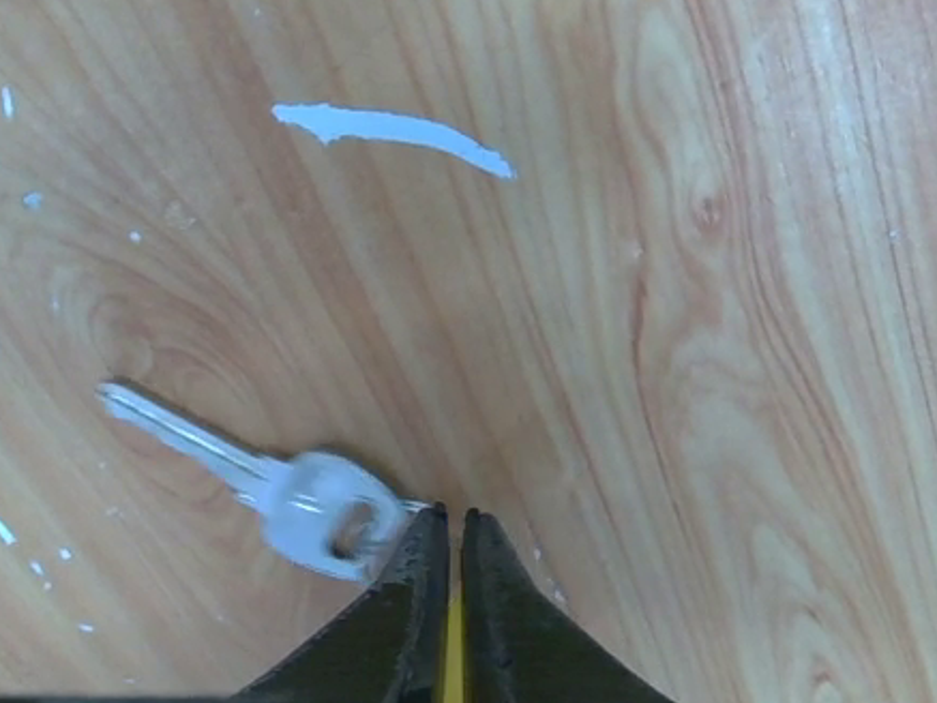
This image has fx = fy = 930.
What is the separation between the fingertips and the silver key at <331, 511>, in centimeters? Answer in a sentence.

The silver key at <331, 511> sits 2.3 cm from the gripper's fingertips.

